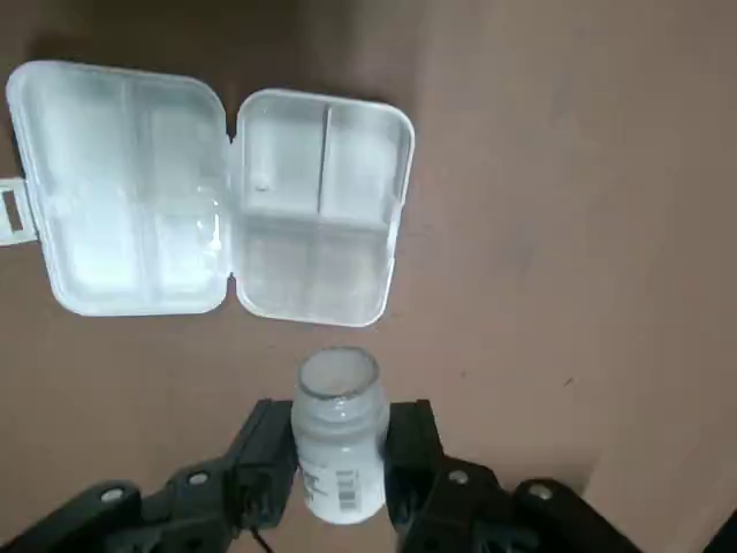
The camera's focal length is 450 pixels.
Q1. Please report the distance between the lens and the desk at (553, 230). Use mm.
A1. About 247 millimeters

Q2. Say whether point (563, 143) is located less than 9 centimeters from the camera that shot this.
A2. No

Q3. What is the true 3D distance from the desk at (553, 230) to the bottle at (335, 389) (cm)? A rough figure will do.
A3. About 18 centimeters

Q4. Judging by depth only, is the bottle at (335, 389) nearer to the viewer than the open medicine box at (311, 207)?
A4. Yes

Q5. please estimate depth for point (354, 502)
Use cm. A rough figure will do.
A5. About 13 centimeters

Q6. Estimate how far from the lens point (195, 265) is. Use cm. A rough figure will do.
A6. About 21 centimeters

